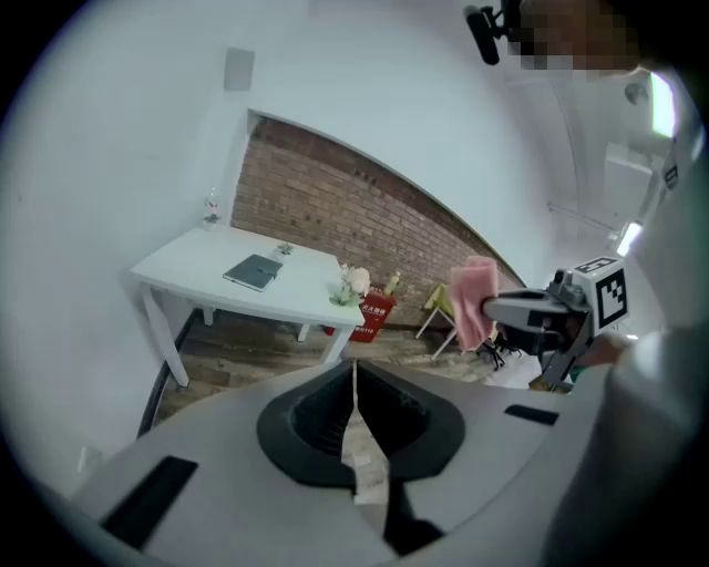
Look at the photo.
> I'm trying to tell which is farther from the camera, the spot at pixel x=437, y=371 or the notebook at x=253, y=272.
The spot at pixel x=437, y=371
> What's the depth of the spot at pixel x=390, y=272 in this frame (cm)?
152.3 centimeters
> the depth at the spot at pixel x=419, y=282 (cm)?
168.0 centimeters
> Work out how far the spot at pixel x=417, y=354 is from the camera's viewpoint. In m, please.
1.776 meters
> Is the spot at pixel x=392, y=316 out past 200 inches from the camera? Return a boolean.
False
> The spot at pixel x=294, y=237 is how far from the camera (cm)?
114.9 centimeters
